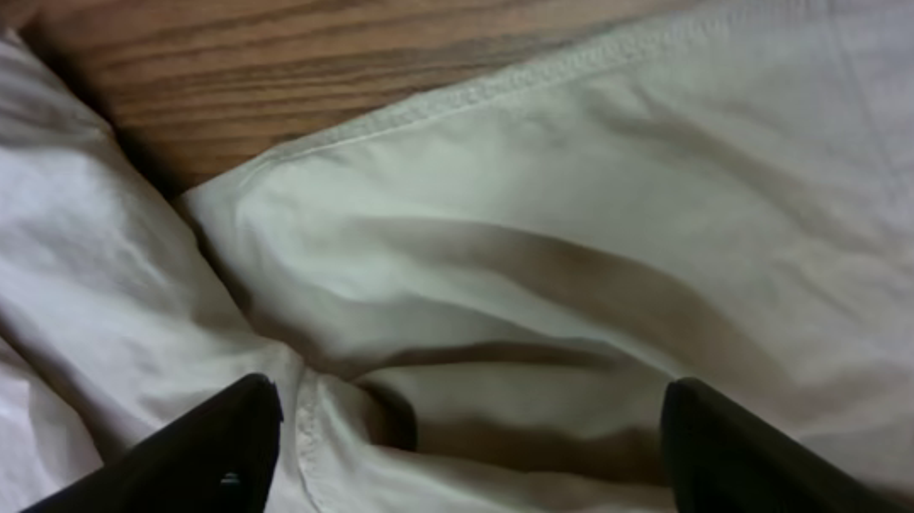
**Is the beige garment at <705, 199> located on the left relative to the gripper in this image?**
no

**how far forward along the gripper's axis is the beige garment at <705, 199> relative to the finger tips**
~111 millimetres

